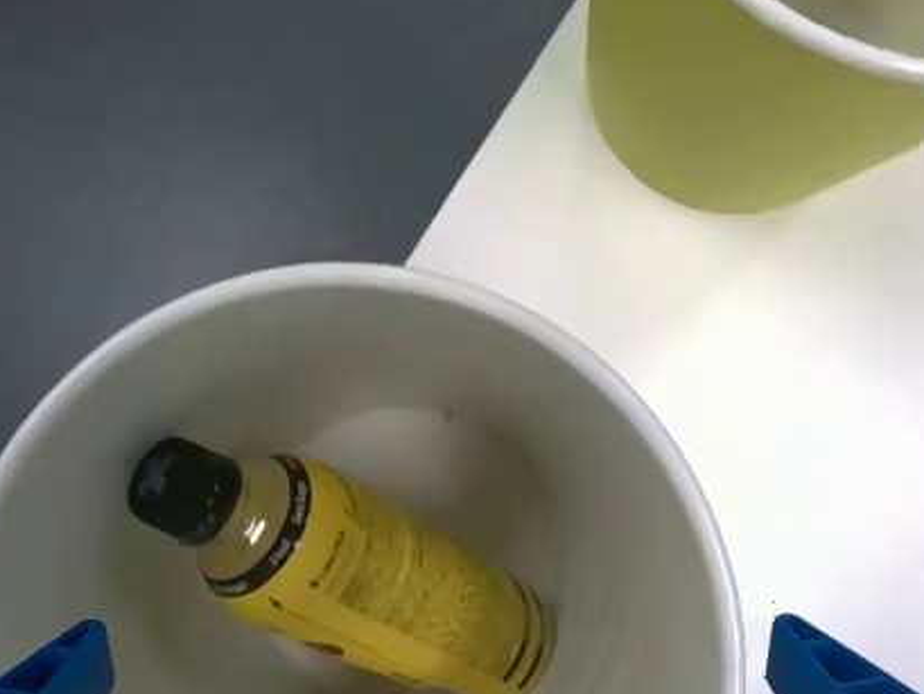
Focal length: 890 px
The estimated width of the plastic bottle is 6.1 centimeters.
Seen from the camera, the plastic bottle lies at a depth of 31.2 centimeters.
